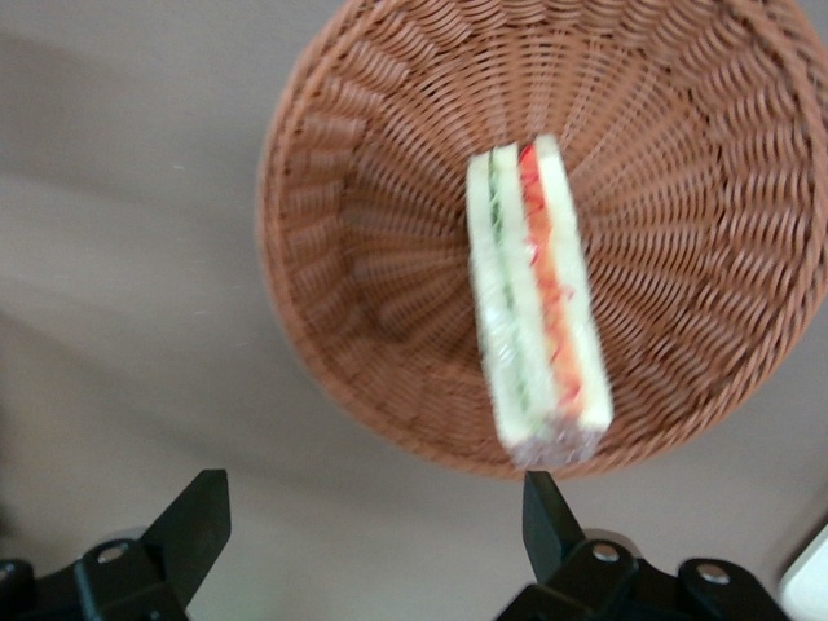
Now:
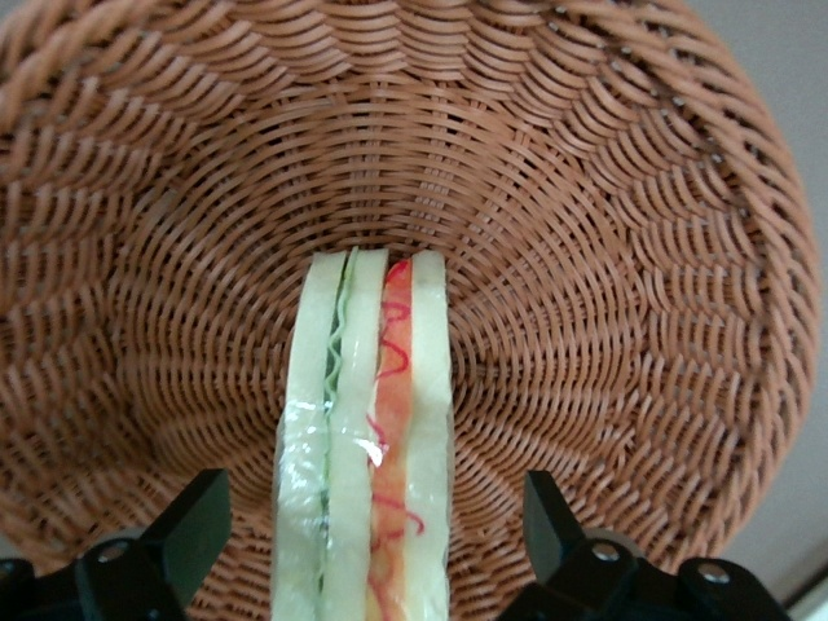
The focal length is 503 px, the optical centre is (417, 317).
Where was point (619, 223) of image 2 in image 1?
[680, 88]
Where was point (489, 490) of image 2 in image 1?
[621, 319]
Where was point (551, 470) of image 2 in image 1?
[667, 295]
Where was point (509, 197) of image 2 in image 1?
[592, 88]
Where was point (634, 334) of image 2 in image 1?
[712, 171]
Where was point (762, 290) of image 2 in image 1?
[796, 97]
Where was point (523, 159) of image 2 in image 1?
[598, 60]
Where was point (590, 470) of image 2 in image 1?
[699, 291]
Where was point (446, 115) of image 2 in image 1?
[538, 45]
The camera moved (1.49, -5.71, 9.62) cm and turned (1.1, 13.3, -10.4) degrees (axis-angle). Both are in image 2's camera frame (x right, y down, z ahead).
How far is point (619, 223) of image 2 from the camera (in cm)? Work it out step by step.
In image 1: (680, 88)
Lens distortion: small
Corrected for the turn = (680, 88) rotated by (-1.1, -13.3, 10.4) degrees = (576, 156)
Shift in y = 156 - 223 = -67 px
Pixels from centre = 156 - 317 = -161 px
Depth = (focal length · move down - pixels from centre · move ahead) / shift = (503 · (-5.71) - (-161) · 9.62) / (-67) = (-2872.13 - (-1548.82)) / (-67) = -1323.31 / (-67) = 19.8 cm
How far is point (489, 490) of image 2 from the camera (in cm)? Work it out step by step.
In image 1: (621, 319)
Lens distortion: small
Corrected for the turn = (621, 319) rotated by (-1.1, -13.3, 10.4) degrees = (491, 353)
Shift in y = 353 - 490 = -137 px
Pixels from centre = 353 - 317 = 36 px
Depth = (focal length · move down - pixels from centre · move ahead) / shift = (503 · (-5.71) - 36 · 9.62) / (-137) = (-2872.13 - 346.32) / (-137) = -3218.45 / (-137) = 23.5 cm
